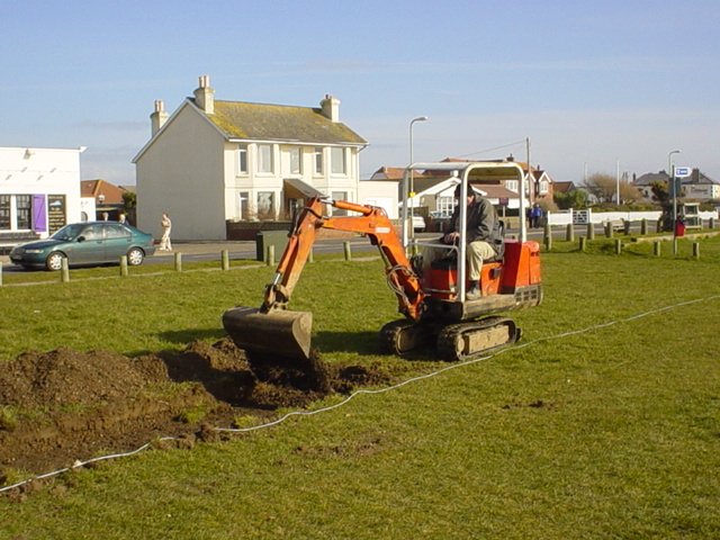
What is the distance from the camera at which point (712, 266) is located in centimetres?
2991

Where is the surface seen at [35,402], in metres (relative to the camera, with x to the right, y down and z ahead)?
(-3.33, 1.36, 9.71)

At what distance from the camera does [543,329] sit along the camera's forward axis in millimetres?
15812

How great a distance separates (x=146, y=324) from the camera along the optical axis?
1591cm

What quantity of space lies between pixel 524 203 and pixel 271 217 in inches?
1720

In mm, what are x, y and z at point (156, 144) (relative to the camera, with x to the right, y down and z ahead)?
(-13184, -8144, 61469)

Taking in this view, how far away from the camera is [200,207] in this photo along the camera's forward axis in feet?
193

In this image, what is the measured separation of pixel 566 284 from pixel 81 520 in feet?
58.5

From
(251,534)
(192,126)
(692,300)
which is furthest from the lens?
(192,126)

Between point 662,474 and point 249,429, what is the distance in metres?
3.89

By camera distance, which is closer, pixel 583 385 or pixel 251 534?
pixel 251 534

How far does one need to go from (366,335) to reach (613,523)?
866cm

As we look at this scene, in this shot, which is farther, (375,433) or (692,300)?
(692,300)

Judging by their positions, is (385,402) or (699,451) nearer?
(699,451)

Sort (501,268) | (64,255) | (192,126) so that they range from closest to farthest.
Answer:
(501,268) → (64,255) → (192,126)

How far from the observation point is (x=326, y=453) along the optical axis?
857cm

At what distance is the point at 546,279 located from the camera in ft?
80.1

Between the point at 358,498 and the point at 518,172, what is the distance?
25.8 ft

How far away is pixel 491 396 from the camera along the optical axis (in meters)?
10.9

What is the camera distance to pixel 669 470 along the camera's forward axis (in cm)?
794

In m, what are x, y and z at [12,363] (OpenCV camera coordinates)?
(-3.80, 1.03, 10.38)

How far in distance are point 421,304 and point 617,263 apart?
18582 millimetres

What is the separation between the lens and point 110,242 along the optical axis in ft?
99.5
